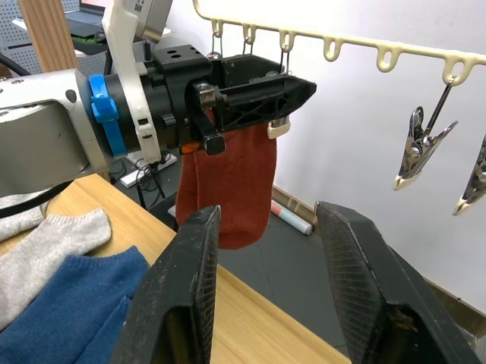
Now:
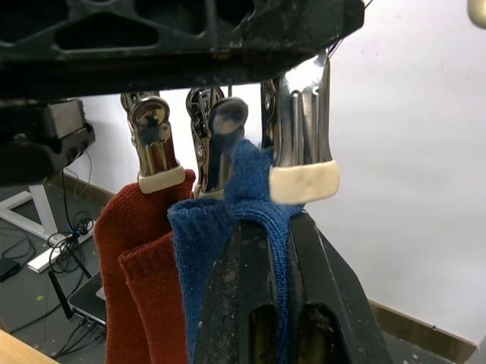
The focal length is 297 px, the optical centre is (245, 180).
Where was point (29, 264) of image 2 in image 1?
[122, 179]
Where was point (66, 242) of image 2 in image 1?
[149, 167]
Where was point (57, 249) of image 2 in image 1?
[142, 172]
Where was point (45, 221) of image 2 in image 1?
hidden
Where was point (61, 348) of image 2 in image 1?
hidden
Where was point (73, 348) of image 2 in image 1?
hidden
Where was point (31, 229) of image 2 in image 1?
hidden
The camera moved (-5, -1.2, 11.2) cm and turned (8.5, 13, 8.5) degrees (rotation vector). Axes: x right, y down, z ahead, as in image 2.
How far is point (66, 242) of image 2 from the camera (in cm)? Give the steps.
Match in image 1: (149, 167)
Lens distortion: small
Corrected for the turn = (149, 167) rotated by (-8.5, -13, -8.5) degrees = (69, 234)
Parallax in y = 234 - 242 = -8 px, too small to triangulate
Estimated depth ≈ 100.6 cm
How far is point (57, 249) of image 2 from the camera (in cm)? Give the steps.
Match in image 1: (142, 172)
Lens distortion: small
Corrected for the turn = (142, 172) rotated by (-8.5, -13, -8.5) degrees = (60, 241)
Parallax in y = 241 - 249 = -8 px, too small to triangulate
Estimated depth ≈ 99.7 cm
